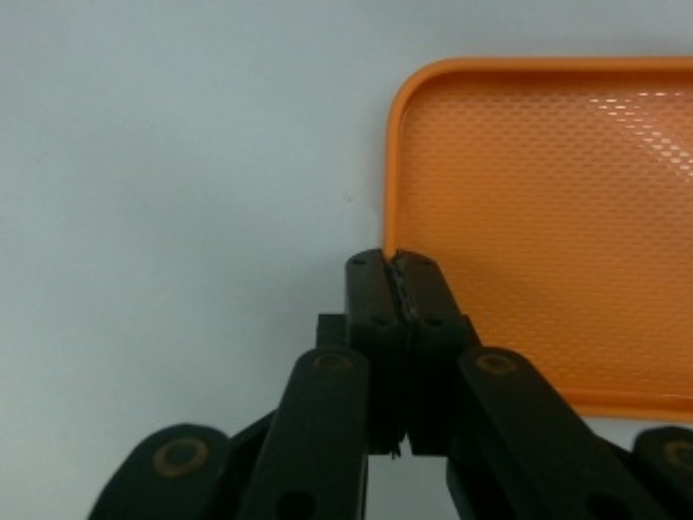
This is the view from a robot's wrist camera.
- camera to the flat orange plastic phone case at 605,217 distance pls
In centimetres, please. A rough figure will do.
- 10 centimetres.
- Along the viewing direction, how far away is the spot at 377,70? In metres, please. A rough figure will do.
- 0.11 metres.
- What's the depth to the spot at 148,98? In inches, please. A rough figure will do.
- 4 inches.
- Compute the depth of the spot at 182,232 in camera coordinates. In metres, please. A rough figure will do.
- 0.11 metres.
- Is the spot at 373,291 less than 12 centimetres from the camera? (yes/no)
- Yes.
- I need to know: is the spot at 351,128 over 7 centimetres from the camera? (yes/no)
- Yes.
